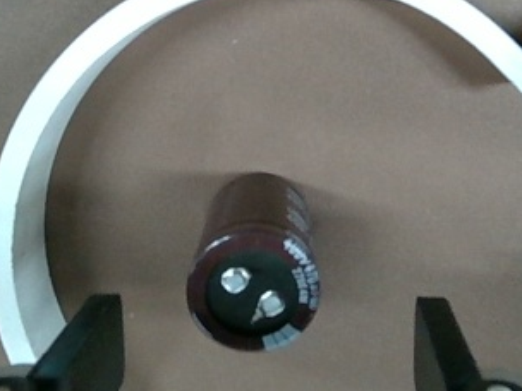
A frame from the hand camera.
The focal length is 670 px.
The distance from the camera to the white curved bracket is 160 millimeters.
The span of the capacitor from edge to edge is 29 millimeters.
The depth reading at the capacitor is 149 millimeters.
